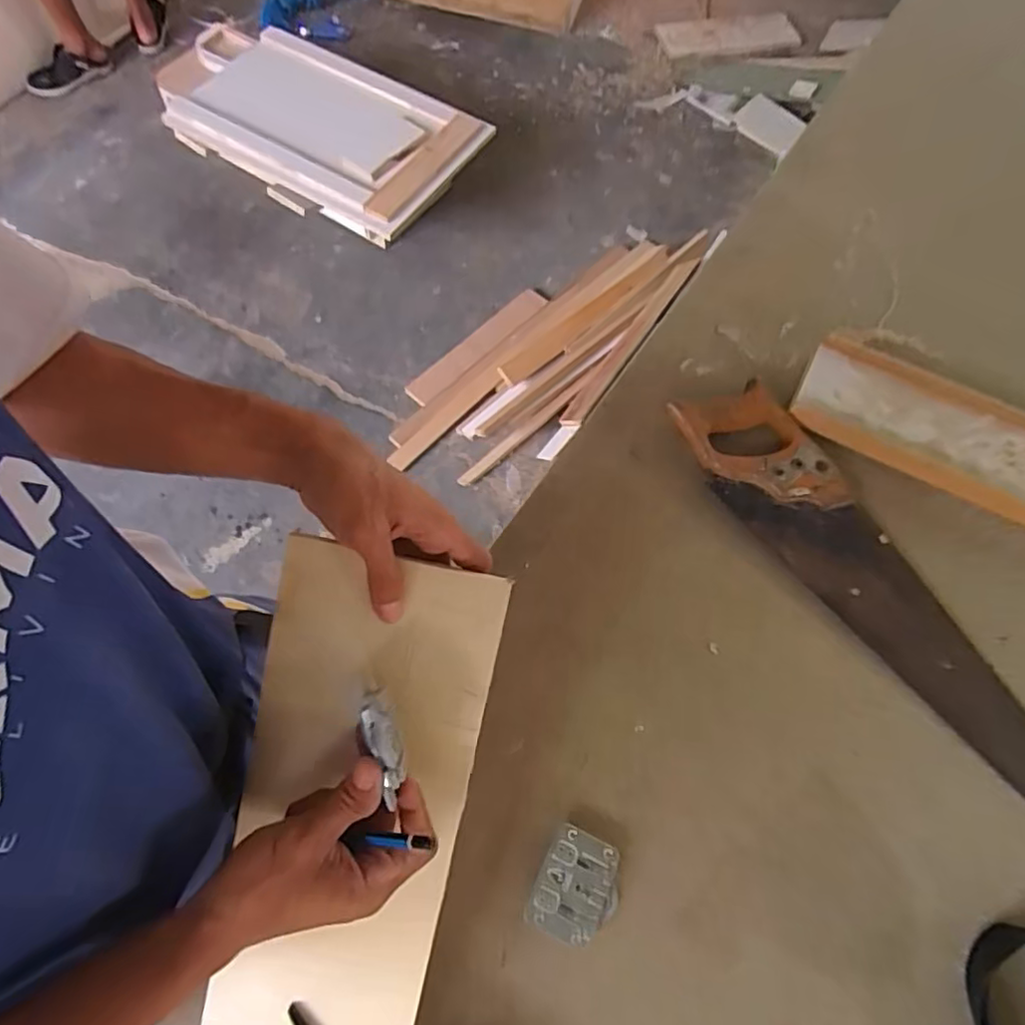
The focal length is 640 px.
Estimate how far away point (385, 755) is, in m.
0.355
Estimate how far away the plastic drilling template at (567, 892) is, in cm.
51.8
